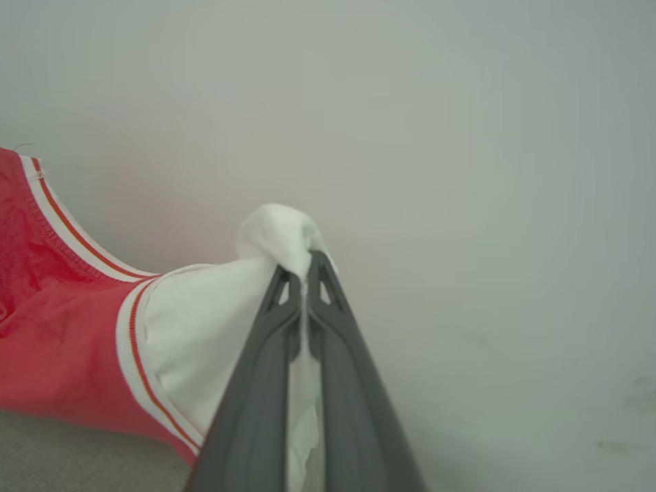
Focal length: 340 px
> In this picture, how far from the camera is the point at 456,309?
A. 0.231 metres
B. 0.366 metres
B
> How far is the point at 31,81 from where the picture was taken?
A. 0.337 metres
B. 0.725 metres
A
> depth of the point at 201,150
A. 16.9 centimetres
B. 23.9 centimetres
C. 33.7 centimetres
C
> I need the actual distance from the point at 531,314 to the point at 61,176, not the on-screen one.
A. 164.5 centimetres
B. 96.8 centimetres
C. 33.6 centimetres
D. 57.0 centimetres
D
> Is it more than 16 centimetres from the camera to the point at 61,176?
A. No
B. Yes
B
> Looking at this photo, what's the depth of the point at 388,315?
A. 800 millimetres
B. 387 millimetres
B
